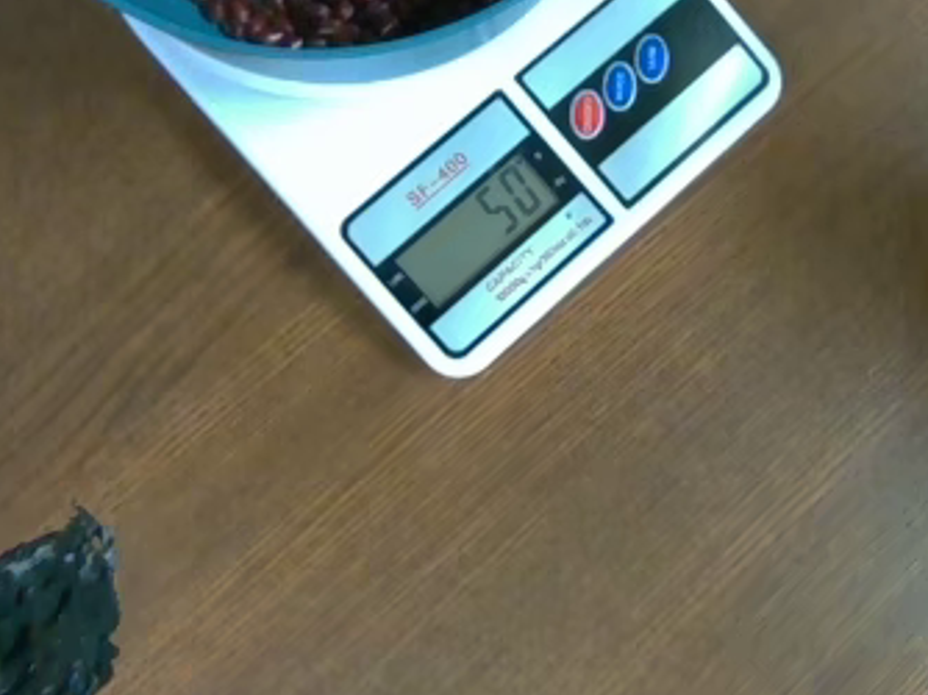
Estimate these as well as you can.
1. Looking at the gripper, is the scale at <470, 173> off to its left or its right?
left
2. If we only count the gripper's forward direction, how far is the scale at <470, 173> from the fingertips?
199 millimetres
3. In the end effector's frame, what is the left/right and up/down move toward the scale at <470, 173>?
left by 24 millimetres; down by 26 millimetres
